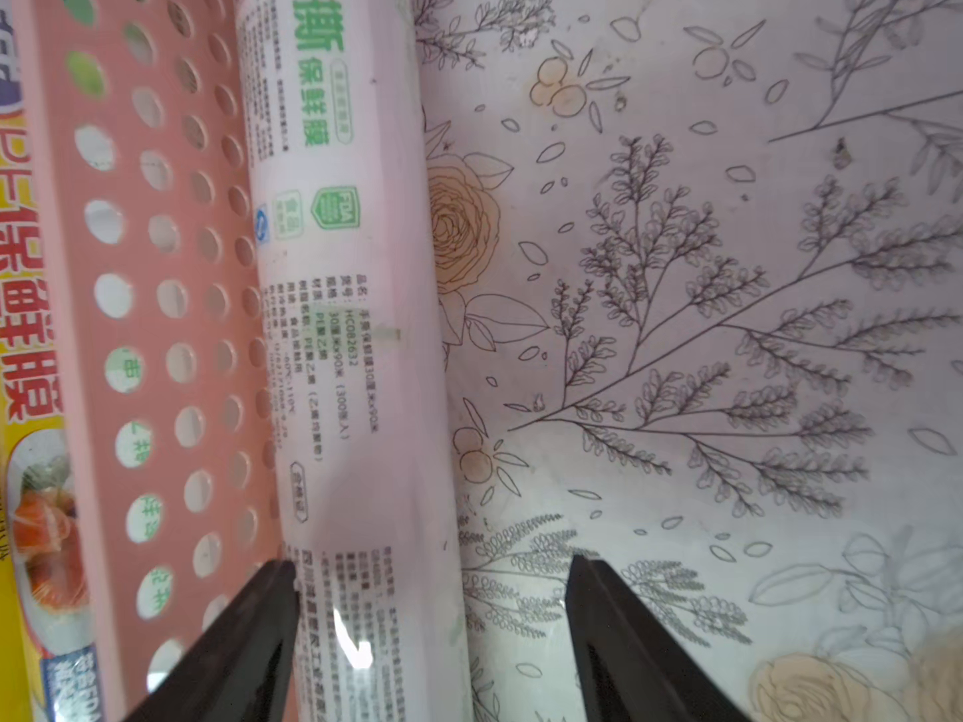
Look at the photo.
Horizontally, the basket at pixel (156,254) is offset from the gripper to the left.
Laterally, the white roll at pixel (351,325) lies away from the gripper tips by 19 mm left.
The range from the camera to the white roll at pixel (351,325) is 106 mm.
To line up on the basket at pixel (156,254), the camera view shows the gripper should go up.
